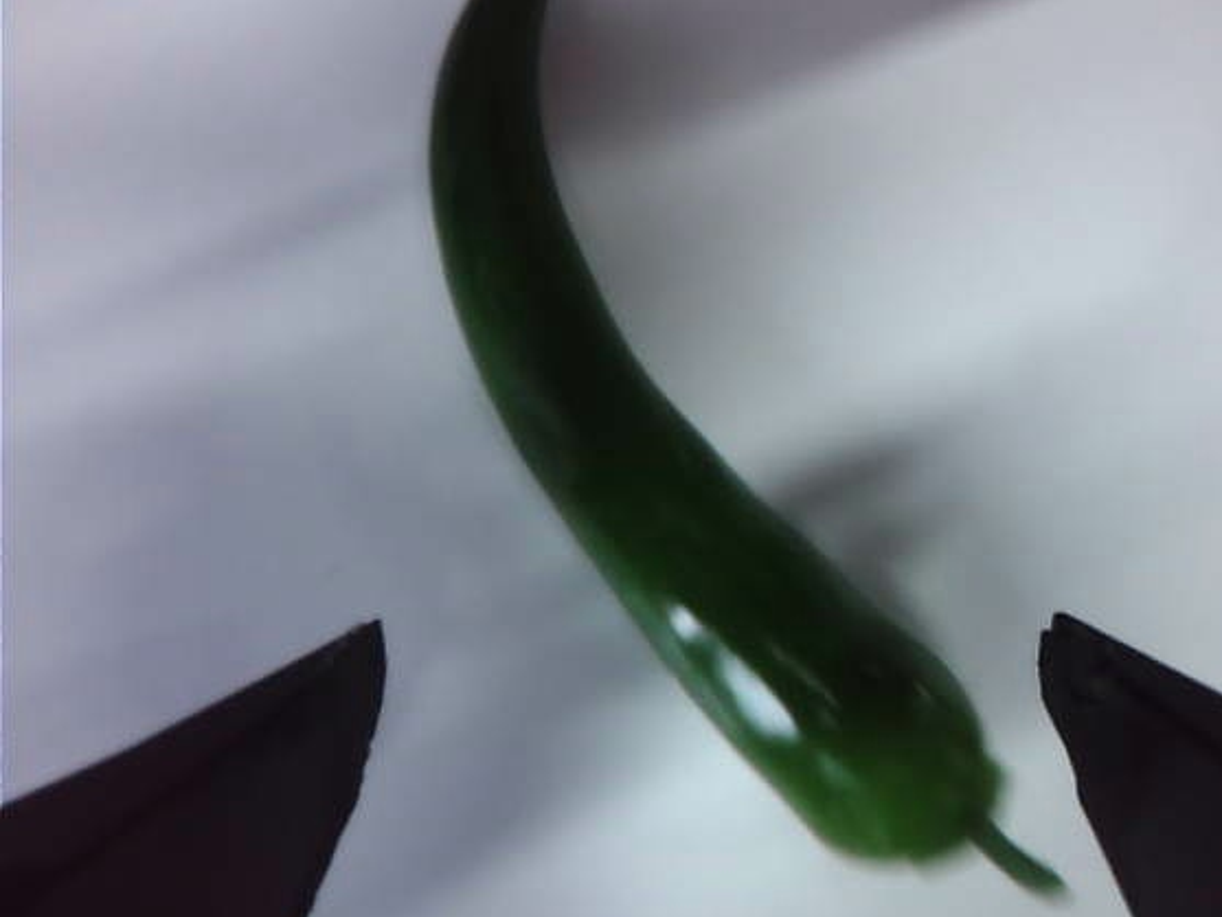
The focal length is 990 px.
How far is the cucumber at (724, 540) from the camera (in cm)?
14.7
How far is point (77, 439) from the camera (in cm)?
16.5
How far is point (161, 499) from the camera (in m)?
0.165
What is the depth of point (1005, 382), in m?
0.180
